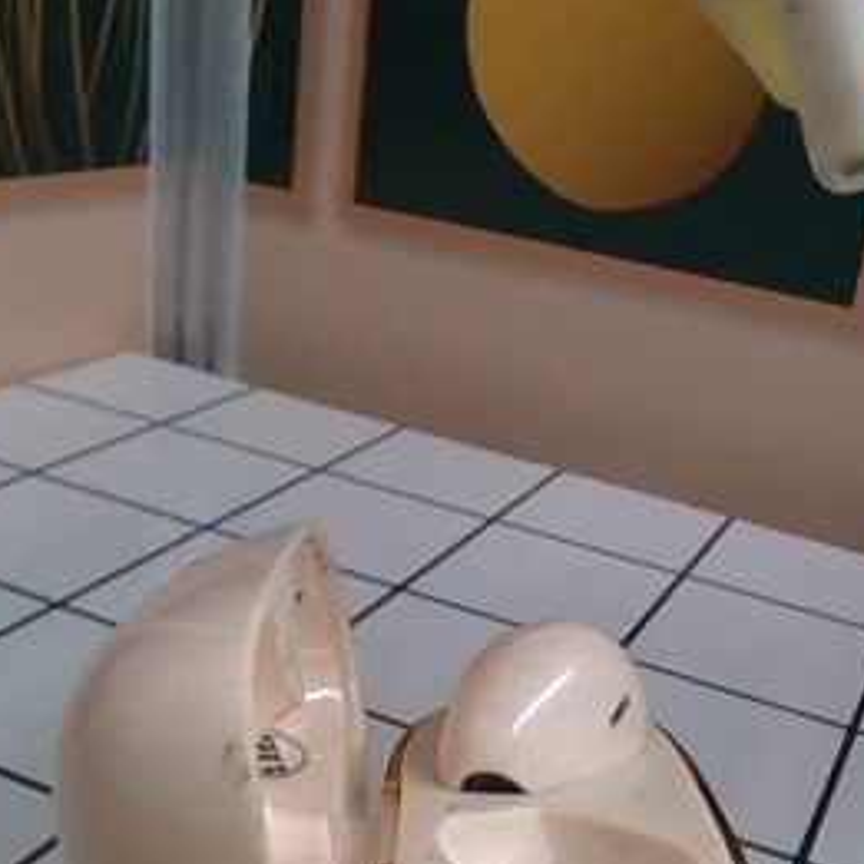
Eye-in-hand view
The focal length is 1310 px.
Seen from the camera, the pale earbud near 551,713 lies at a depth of 4 in.
